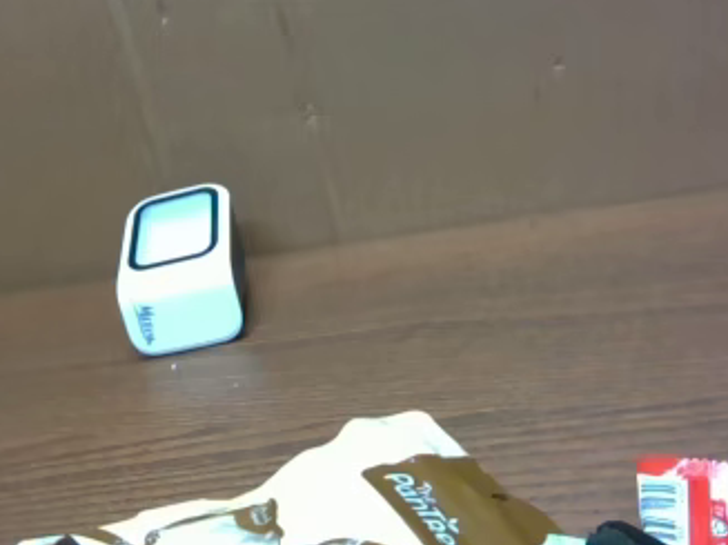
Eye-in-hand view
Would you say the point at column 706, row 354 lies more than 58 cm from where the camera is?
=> no
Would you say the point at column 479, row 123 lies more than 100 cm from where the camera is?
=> no
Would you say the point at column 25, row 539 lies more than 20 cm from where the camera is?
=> yes
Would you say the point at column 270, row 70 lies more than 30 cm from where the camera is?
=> yes
